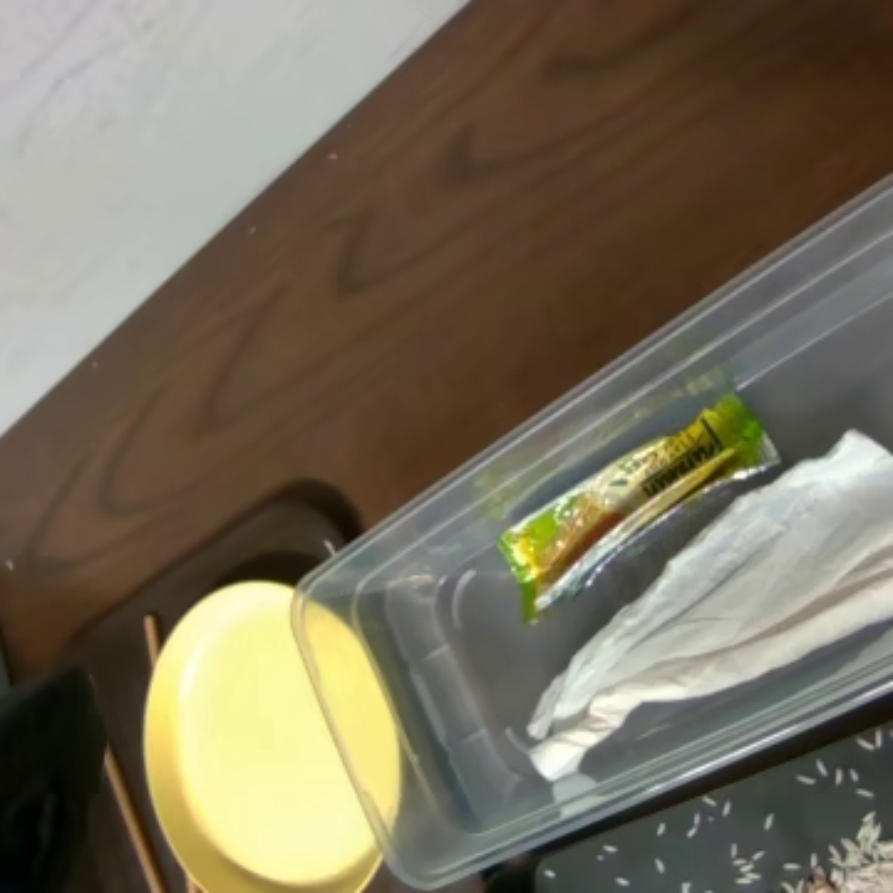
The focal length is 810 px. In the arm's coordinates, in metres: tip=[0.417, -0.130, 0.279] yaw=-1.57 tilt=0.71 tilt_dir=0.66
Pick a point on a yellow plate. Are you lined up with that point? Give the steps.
Yellow plate: at (251, 790)
Going straight down, the gripper lands at: (791, 594)
Gap right in the picture ≈ -0.307 m
Gap up in the picture ≈ -0.129 m
Picture right, in the arm's axes = (cos(yaw), sin(yaw)) = (cos(-1.57), sin(-1.57)) = (0.001, -1.000)
Picture up, in the arm's axes = (-sin(yaw), cos(yaw)) = (1.000, 0.001)
Move = gap right · picture right + gap up · picture up = -0.307 · (0.001, -1.000) + (-0.129) · (1.000, 0.001) = (-0.129, 0.307) m
New position = tip + move = (0.417, -0.130) + (-0.129, 0.307) = (0.288, 0.177) m
Distance to move = √((-0.129)² + 0.307²) = 0.333 m
Lined up (within 0.02 m)? 0.333 ≥ 0.02, so no
